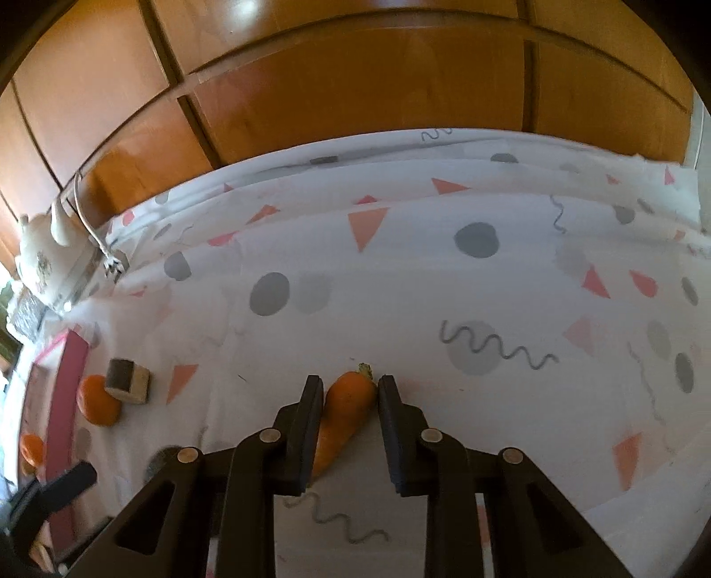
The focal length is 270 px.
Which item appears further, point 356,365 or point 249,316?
point 249,316

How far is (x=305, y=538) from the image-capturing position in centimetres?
9.0

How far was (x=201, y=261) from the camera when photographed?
192 millimetres

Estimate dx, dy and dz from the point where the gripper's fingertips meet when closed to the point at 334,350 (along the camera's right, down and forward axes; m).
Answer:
(-0.009, -0.015, 0.014)

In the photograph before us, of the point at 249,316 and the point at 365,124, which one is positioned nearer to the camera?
the point at 249,316

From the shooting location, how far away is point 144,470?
11.4 centimetres

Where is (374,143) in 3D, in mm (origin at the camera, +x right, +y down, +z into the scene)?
(26, -171, 243)

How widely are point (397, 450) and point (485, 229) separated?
14.2cm

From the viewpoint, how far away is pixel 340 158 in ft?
0.849

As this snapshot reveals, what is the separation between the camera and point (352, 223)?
16.4 centimetres

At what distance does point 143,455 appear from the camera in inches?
4.73

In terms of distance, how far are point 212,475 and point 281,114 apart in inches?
12.46

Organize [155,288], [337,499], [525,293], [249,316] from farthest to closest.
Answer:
1. [155,288]
2. [249,316]
3. [525,293]
4. [337,499]

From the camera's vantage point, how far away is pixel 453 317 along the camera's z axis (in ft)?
0.455

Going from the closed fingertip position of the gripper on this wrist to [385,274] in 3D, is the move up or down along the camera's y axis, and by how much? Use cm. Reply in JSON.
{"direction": "up", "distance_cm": 5.8}

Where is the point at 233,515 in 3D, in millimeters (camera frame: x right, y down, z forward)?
(-26, 47, 45)

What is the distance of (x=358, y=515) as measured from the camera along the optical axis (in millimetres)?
94

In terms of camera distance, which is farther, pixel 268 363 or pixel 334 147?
pixel 334 147

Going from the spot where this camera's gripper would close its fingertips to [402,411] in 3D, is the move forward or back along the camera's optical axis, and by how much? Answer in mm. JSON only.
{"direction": "back", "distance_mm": 37}

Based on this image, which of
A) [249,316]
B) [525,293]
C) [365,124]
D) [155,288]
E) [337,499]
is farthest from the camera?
[365,124]

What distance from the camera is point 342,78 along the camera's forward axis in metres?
0.201

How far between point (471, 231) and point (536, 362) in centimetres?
8.8

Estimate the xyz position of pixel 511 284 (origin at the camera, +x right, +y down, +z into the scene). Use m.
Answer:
(0.095, -0.015, 0.140)

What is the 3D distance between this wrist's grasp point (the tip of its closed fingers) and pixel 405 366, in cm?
2.8

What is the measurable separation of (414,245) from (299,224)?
7.6 centimetres

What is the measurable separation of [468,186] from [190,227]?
0.912 feet

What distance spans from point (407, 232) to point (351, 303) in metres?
0.056
